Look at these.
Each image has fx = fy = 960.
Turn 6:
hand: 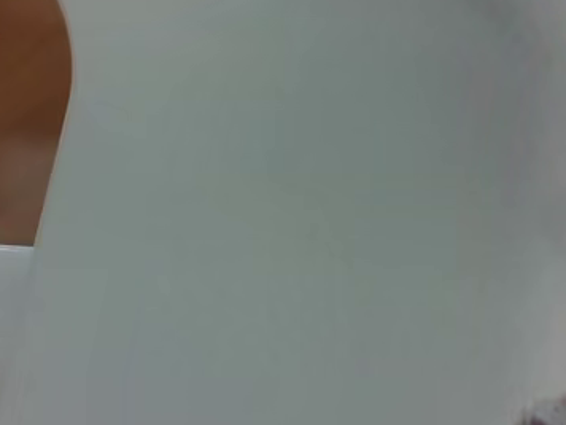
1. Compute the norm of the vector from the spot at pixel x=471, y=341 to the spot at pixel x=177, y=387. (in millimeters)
69
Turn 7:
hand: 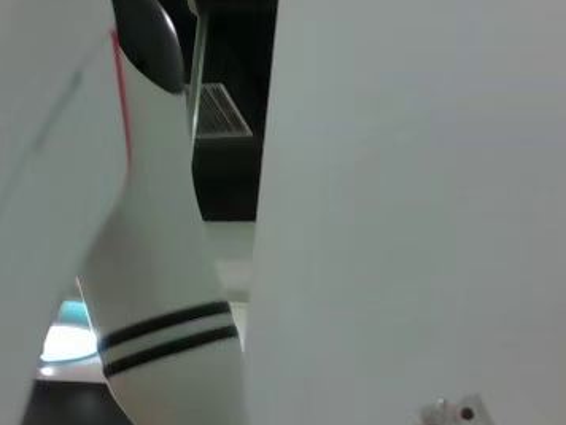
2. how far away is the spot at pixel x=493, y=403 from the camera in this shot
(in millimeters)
769
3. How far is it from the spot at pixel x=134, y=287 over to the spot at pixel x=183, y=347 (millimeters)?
35
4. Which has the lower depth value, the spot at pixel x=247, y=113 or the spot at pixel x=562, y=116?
spot at pixel x=562, y=116
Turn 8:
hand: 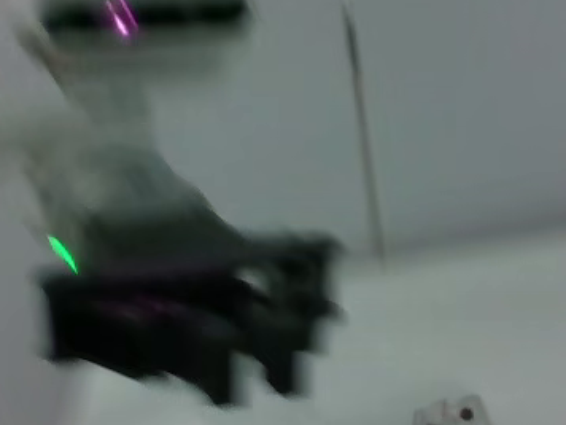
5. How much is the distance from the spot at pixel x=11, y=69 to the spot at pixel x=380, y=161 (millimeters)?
296
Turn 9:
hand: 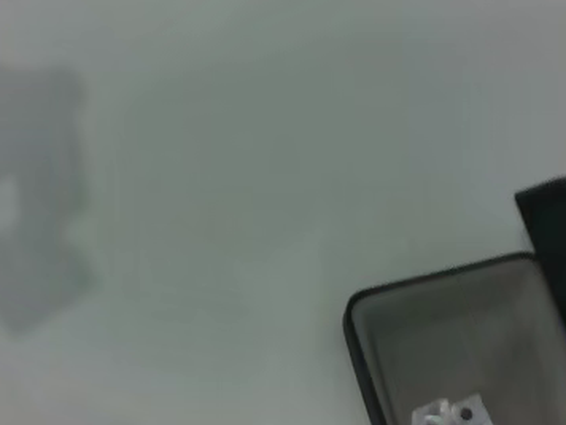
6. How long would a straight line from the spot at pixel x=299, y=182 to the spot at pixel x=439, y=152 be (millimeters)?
50
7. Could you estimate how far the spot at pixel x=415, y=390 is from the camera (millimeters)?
287
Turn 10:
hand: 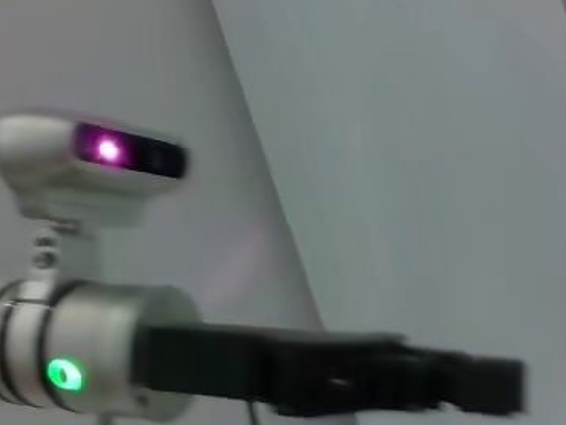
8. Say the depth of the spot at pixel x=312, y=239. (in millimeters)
898
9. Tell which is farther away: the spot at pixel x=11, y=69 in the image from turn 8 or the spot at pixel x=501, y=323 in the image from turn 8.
spot at pixel x=11, y=69 in the image from turn 8
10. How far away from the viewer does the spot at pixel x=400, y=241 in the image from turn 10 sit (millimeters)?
794
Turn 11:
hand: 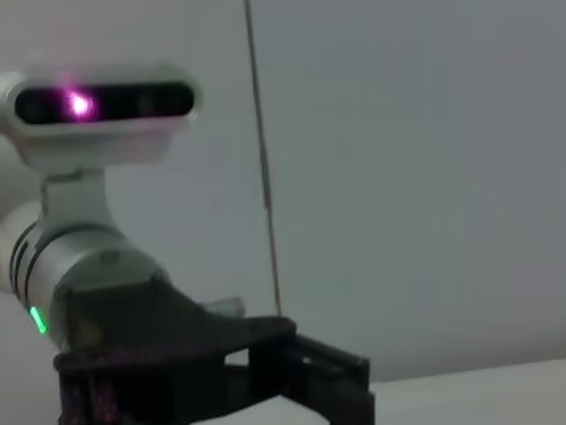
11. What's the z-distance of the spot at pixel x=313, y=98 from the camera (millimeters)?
808
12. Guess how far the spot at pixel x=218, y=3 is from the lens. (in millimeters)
786
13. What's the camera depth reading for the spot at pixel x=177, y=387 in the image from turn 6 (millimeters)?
224
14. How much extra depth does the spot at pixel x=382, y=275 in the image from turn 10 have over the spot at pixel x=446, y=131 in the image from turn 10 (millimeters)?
109
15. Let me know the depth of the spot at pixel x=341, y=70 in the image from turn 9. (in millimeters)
349
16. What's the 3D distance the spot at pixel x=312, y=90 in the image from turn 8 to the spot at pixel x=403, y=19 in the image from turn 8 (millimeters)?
85
